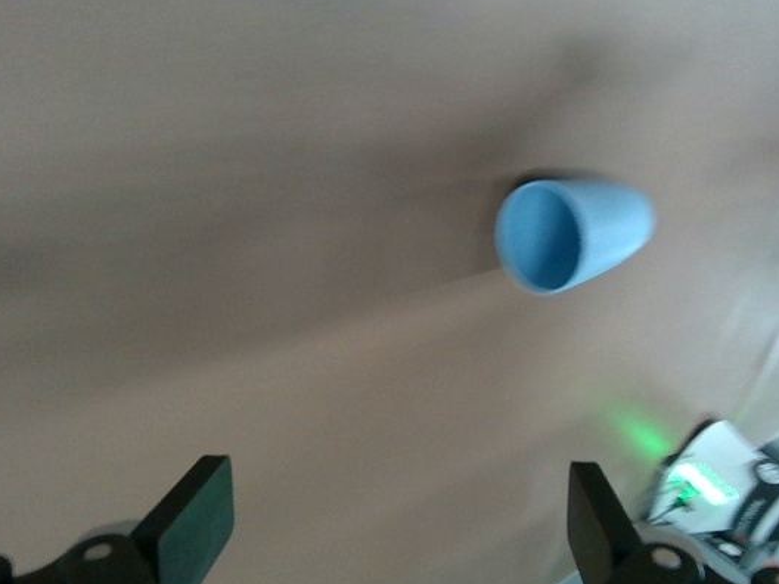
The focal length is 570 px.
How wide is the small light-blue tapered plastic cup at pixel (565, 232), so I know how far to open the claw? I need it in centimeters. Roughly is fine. Around 7 centimeters across.
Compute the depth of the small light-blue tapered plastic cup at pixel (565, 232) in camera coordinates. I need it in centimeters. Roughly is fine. That's 44 centimeters.
